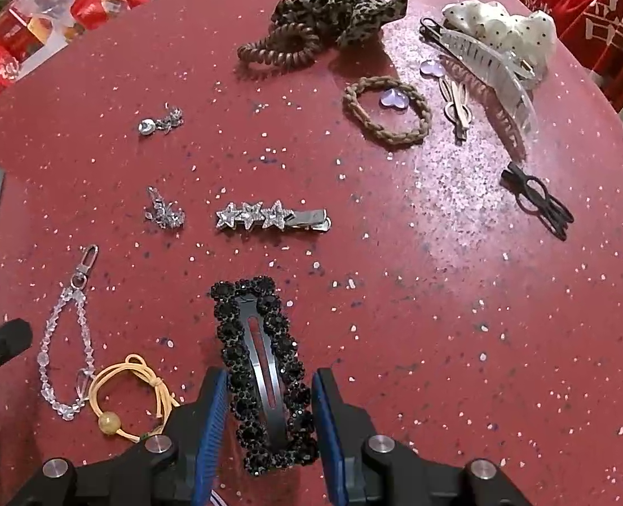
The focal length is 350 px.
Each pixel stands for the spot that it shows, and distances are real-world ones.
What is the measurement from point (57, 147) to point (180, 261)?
0.194 meters

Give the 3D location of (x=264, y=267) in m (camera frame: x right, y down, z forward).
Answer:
(-0.025, 0.008, 0.181)

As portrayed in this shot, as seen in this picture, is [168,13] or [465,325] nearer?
[465,325]

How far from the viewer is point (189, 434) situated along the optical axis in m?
0.075

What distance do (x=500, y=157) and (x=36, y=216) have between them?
34.5 cm

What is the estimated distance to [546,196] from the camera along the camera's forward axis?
173 mm

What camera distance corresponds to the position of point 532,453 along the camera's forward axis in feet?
0.433

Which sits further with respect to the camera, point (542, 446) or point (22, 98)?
point (22, 98)

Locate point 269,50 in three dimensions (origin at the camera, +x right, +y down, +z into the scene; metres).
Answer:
(-0.027, -0.158, 0.235)

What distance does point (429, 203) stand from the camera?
0.183 meters

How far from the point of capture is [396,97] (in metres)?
0.208

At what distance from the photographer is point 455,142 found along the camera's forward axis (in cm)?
19.6

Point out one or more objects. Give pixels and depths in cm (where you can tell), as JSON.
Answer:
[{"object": "black beaded hair clip", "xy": [263, 376], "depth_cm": 11.6}, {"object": "yellow hair tie", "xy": [128, 395]}, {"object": "brown braided band", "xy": [387, 111]}, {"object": "star clip", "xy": [272, 216], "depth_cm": 18.0}]

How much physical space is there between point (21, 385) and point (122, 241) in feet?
0.449

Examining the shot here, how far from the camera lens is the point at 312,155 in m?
0.201

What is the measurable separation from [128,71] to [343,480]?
34.7 centimetres

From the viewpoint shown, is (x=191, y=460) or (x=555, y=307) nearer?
(x=191, y=460)

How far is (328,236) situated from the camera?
183 mm
